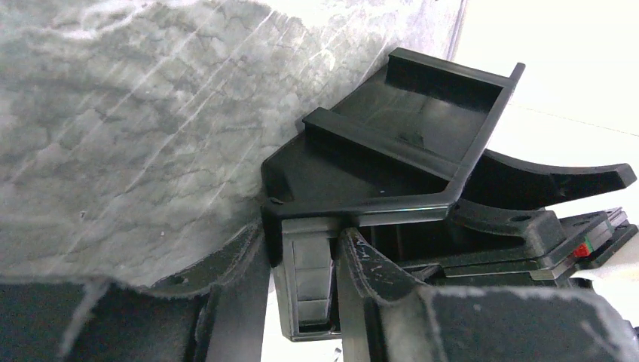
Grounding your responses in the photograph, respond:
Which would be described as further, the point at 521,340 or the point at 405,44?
the point at 405,44

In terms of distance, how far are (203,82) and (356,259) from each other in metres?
0.071

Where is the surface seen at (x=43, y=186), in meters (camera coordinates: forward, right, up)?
(0.075, -0.064, -0.001)

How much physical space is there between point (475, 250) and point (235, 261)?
4.19 inches

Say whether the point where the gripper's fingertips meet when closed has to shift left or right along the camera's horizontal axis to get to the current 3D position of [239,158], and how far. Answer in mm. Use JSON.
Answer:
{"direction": "left", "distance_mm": 26}

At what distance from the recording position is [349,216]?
11.9cm

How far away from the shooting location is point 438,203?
11.6 cm

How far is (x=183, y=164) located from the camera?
0.108 meters

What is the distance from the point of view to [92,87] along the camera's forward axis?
0.245 feet

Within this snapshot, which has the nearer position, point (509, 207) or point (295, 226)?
point (295, 226)

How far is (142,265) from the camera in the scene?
0.364ft

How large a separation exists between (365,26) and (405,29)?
0.063 m

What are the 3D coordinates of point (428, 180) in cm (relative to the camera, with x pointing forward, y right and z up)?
(12.6, 4.2, 0.1)

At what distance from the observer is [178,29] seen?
86 mm

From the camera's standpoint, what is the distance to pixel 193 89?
98mm

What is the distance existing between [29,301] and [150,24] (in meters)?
0.070

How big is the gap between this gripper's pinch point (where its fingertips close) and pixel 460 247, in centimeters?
7.4

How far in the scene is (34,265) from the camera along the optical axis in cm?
8.0

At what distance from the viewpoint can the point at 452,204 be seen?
116 mm

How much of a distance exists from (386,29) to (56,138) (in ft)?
0.585

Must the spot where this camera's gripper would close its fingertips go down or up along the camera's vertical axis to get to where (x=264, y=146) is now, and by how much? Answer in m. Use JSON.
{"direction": "up", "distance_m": 0.033}

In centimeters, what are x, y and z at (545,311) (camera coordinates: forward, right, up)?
(3.3, 2.3, -1.3)

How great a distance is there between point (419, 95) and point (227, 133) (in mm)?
106

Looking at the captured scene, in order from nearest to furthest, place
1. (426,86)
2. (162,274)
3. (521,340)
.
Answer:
(521,340), (162,274), (426,86)

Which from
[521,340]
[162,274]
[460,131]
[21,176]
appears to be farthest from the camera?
[460,131]

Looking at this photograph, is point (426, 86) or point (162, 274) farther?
point (426, 86)

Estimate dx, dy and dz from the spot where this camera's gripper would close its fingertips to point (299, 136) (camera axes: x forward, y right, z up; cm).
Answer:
(1.0, -0.3, 4.0)
